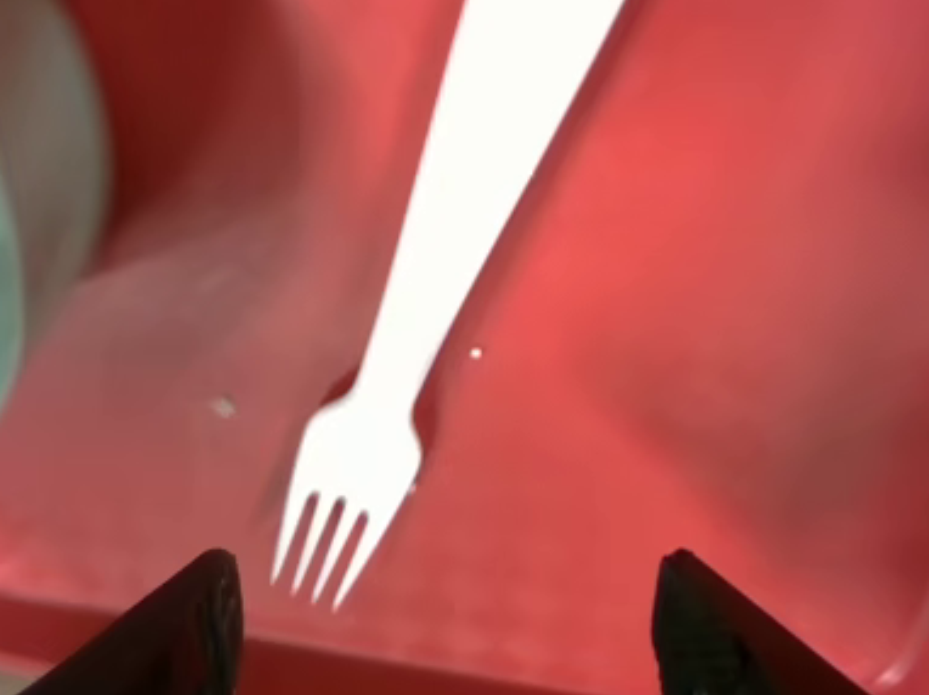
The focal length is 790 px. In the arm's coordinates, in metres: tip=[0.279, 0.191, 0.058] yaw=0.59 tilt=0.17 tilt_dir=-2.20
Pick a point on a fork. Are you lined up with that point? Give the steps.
Fork: at (480, 181)
Where the gripper would land: (503, 325)
Error right in the picture ≈ -0.004 m
Error up in the picture ≈ 0.032 m
Picture right, in the arm's axes = (cos(yaw), sin(yaw)) = (cos(0.59), sin(0.59)) = (0.831, 0.556)
Picture up, in the arm's axes = (-sin(yaw), cos(yaw)) = (-0.556, 0.831)
Move = error right × picture right + error up × picture up = -0.004 × (0.831, 0.556) + 0.032 × (-0.556, 0.831) = (-0.021, 0.024) m
Target = tip + move = (0.279, 0.191) + (-0.021, 0.024) = (0.258, 0.215) m
Length of the move = √((-0.021)² + 0.024²) = 0.032 m
Lined up (within 0.02 m)? 0.032 ≥ 0.02, so no
